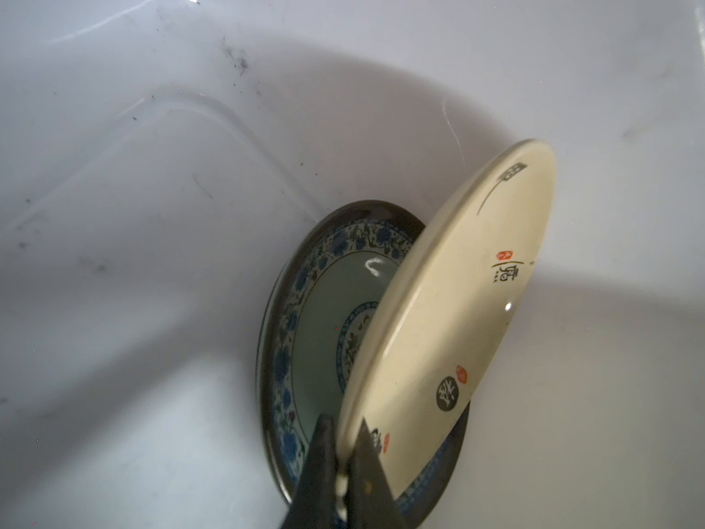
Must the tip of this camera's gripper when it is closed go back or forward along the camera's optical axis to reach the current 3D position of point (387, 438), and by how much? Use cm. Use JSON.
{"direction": "forward", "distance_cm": 4.1}

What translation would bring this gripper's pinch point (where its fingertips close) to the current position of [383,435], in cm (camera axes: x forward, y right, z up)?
(3.7, 1.9, -2.1)

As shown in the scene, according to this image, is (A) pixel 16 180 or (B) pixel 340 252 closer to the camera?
(A) pixel 16 180

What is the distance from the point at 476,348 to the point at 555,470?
0.210 feet

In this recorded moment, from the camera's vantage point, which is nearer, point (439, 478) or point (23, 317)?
point (23, 317)

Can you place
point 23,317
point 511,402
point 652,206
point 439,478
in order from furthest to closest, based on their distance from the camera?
1. point 511,402
2. point 439,478
3. point 652,206
4. point 23,317

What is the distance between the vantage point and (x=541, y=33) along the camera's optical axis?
10.1 cm

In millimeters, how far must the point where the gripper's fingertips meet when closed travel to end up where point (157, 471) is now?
66

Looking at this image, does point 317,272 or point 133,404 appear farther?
point 317,272

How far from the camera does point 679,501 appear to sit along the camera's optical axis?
0.13 m

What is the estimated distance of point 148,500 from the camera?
99 millimetres

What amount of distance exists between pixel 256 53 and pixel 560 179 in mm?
151

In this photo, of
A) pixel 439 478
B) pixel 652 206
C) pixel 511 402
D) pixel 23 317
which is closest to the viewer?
pixel 23 317

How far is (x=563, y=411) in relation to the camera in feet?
0.56

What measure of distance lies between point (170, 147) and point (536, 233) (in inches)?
6.86

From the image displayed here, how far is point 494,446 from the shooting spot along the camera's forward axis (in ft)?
0.59

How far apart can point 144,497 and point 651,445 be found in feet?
0.69

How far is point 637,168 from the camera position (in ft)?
0.40

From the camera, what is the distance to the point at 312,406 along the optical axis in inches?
5.16

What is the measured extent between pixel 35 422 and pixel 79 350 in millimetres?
20

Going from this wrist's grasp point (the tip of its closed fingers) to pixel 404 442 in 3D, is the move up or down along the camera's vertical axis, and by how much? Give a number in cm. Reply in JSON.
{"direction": "down", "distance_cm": 3.2}

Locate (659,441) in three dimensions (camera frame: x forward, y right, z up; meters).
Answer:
(0.143, 0.139, -0.075)

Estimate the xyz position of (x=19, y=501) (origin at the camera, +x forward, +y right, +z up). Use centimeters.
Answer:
(7.9, -9.2, -6.1)

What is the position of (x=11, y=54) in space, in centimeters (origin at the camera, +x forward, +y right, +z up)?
(8.0, -9.9, 5.7)

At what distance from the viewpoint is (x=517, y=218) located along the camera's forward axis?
14.0 cm

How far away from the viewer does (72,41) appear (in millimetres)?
91
